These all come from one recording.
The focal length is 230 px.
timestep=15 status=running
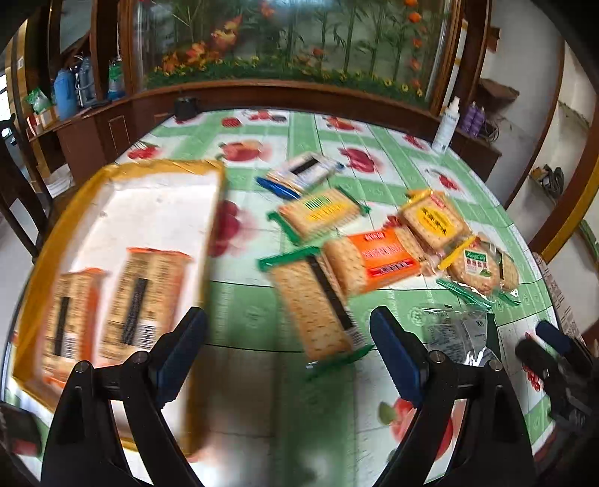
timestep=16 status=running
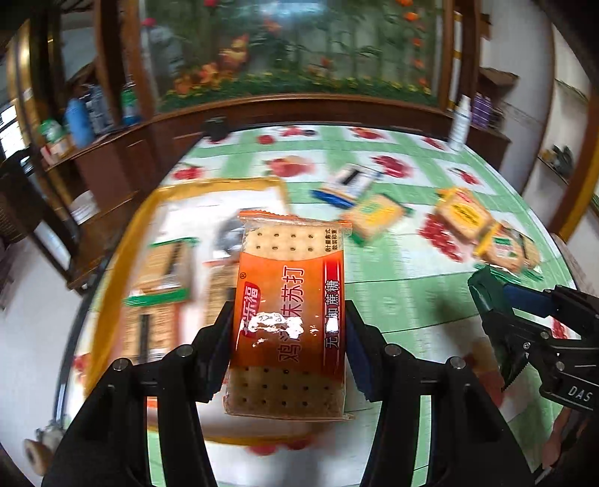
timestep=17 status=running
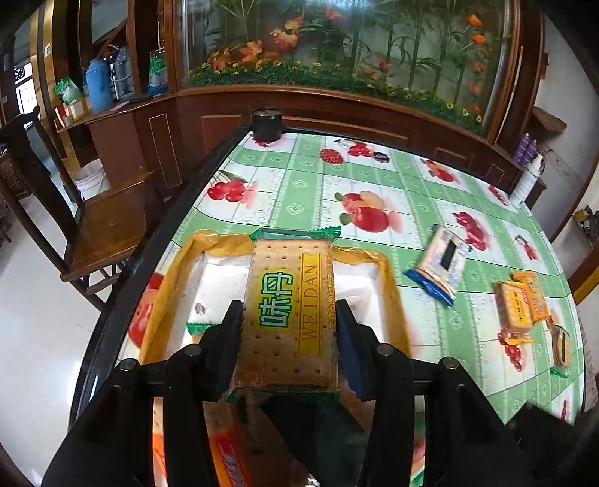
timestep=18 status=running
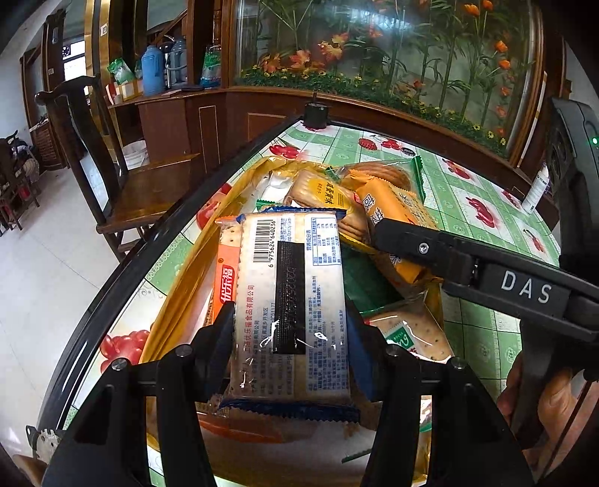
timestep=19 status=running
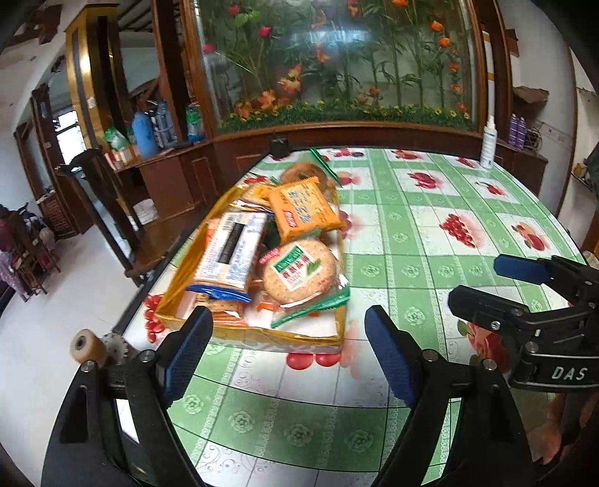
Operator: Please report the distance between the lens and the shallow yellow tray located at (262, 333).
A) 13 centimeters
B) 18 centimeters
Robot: B
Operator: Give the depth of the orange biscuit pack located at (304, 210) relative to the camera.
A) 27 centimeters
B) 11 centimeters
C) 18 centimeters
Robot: A
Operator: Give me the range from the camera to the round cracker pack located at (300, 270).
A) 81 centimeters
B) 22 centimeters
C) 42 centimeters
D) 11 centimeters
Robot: B
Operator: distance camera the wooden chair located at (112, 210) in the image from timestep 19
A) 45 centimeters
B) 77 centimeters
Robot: B
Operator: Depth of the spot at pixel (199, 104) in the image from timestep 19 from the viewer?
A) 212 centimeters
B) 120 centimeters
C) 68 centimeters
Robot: B
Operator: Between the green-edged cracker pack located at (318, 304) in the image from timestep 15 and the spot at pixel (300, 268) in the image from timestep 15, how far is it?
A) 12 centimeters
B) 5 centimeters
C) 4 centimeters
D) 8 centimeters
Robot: C
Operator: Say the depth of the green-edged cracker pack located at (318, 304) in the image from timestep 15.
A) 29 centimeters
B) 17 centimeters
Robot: B
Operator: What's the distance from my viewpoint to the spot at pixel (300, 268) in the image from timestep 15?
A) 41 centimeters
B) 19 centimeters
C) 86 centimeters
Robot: B
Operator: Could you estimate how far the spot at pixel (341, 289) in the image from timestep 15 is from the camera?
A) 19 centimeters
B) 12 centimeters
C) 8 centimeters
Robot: A
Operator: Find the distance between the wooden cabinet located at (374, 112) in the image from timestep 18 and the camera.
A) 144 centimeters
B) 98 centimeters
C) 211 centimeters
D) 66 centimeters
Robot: B
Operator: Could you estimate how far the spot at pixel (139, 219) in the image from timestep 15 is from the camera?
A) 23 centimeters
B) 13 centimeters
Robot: A
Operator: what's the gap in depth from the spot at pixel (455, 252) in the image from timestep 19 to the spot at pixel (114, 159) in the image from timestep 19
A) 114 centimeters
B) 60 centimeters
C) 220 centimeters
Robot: A
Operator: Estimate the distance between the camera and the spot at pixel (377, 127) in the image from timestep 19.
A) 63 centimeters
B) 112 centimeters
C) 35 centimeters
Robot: B
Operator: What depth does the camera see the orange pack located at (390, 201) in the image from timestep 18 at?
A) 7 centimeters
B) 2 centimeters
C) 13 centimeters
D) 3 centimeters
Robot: C
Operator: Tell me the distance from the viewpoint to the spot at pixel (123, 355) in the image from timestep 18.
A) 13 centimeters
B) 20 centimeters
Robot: A
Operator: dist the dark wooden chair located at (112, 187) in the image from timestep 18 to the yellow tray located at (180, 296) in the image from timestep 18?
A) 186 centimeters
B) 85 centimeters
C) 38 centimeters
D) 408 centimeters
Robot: B
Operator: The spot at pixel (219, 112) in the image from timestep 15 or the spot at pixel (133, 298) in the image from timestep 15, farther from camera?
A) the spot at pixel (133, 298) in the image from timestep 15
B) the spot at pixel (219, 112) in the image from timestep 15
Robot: B
